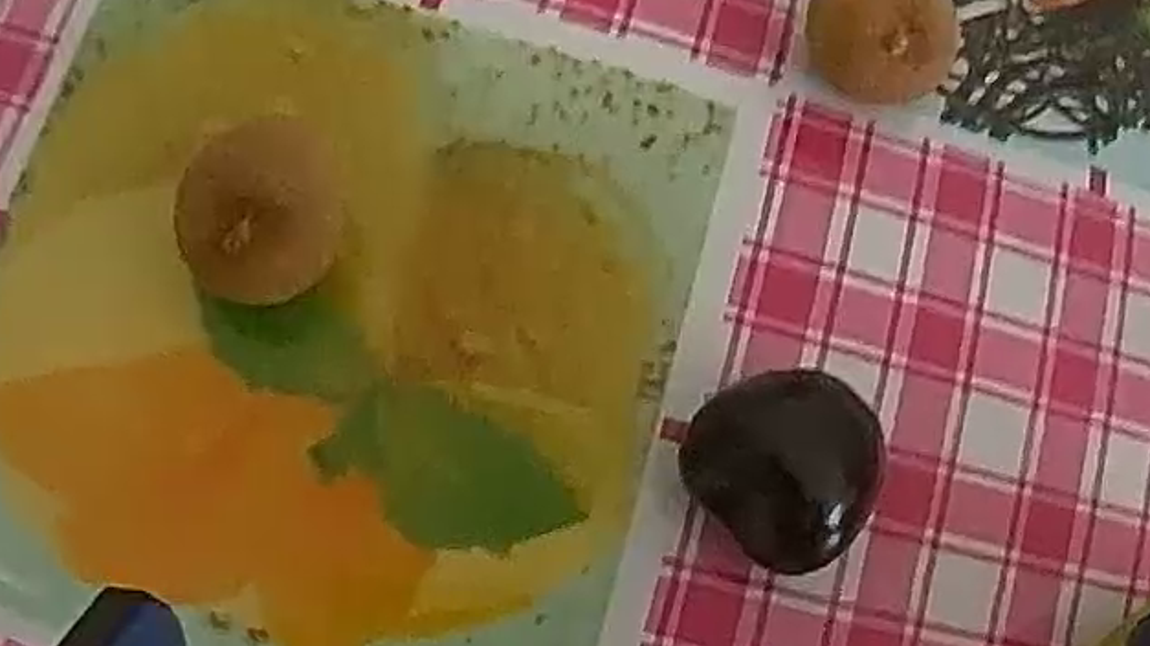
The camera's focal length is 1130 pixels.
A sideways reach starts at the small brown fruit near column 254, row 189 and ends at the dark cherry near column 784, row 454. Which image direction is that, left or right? right
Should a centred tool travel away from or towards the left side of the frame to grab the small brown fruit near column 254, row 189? towards
